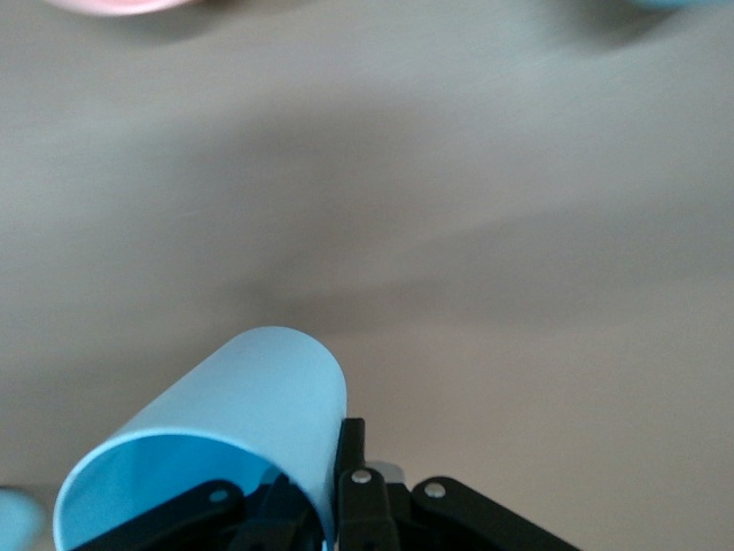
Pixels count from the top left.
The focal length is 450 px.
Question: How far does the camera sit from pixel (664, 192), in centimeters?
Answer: 25.2 cm

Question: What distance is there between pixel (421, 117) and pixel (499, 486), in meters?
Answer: 0.281 m

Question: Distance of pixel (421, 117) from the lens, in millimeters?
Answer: 250 mm

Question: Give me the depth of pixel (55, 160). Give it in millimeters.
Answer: 281 mm

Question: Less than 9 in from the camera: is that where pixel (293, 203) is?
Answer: no

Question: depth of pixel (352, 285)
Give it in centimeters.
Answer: 29.3 cm

